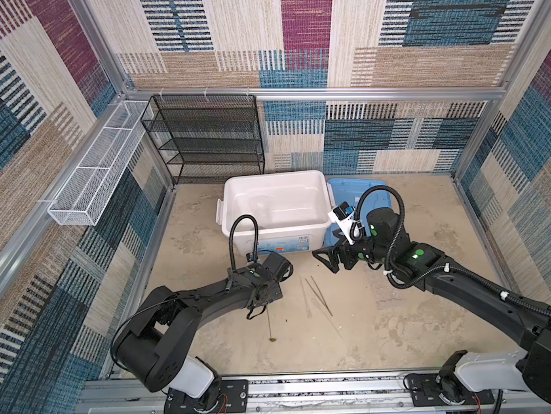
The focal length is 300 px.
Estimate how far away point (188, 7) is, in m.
0.785
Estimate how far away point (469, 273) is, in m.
0.528
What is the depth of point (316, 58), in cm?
90.6
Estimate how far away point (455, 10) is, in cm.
81.5
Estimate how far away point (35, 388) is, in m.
0.626
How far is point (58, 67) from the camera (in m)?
0.709
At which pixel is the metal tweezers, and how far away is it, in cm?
(323, 301), 90.1 cm
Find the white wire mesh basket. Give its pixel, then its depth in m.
(84, 201), 0.711 m
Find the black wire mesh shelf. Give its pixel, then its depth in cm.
(195, 135), 110.9 cm
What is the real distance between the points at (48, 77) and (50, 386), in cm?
68.6
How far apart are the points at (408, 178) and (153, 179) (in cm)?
101.4
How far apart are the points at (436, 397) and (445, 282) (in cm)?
40.0
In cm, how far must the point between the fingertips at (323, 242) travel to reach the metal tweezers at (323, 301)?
22.7
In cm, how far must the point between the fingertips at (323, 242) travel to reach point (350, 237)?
11.6
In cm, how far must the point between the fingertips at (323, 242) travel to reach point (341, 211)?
13.8
